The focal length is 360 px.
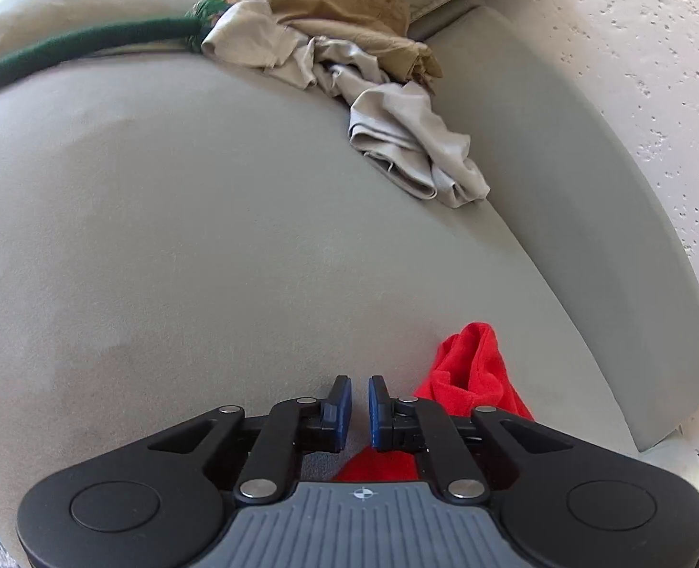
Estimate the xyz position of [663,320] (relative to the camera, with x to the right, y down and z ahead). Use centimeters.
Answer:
(52.7, 5.5, 41.9)

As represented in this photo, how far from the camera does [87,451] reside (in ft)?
0.264

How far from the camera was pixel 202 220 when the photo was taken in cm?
16.5

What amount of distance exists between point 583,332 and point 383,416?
0.522 metres

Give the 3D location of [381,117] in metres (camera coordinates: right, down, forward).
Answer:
(0.031, -0.171, 0.335)

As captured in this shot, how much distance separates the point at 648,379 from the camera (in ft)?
1.432

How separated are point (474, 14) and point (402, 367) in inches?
24.65

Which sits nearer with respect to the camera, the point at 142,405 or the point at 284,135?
the point at 142,405

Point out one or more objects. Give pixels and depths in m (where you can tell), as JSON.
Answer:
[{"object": "red garment", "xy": [476, 375]}, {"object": "dark green cord", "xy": [84, 45]}, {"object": "grey sofa seat", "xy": [218, 251], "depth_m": 0.162}, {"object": "speckled wall", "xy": [647, 83]}]

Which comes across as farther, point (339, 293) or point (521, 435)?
point (339, 293)

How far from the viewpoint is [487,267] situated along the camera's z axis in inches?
13.93

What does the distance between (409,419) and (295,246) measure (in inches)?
4.97

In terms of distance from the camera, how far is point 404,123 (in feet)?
1.087

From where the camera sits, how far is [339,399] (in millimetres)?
115

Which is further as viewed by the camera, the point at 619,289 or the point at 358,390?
the point at 619,289

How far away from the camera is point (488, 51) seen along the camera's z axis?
47.4 centimetres

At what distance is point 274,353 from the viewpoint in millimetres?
154

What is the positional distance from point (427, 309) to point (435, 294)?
20mm
